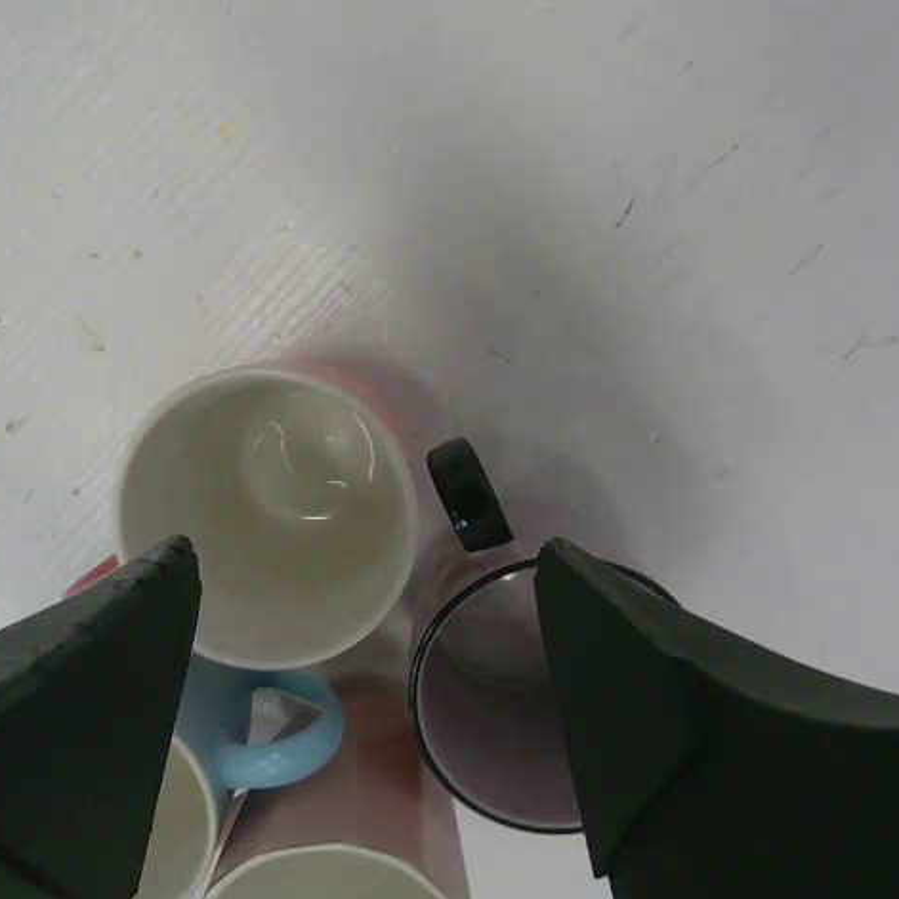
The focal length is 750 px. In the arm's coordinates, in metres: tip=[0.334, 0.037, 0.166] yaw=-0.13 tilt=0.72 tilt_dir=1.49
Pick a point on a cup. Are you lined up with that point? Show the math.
Cup: at (357, 840)
Going straight down, the gripper lands at: (387, 447)
Offset right in the image ~ -0.005 m
Offset up in the image ~ -0.093 m
Image right, in the arm's axes = (cos(yaw), sin(yaw)) = (cos(-0.13), sin(-0.13)) = (0.992, -0.130)
Image up, in the arm's axes = (-sin(yaw), cos(yaw)) = (0.130, 0.992)
Move = offset right * image right + offset up * image up = -0.005 * (0.992, -0.130) + (-0.093) * (0.130, 0.992) = (-0.017, -0.092) m
Goal = tip + move = (0.334, 0.037) + (-0.017, -0.092) = (0.317, -0.055) m
Length of the move = sqrt((-0.017)**2 + (-0.092)**2) = 0.094 m
Lined up (within 0.02 m)? 0.094 >= 0.02, so no
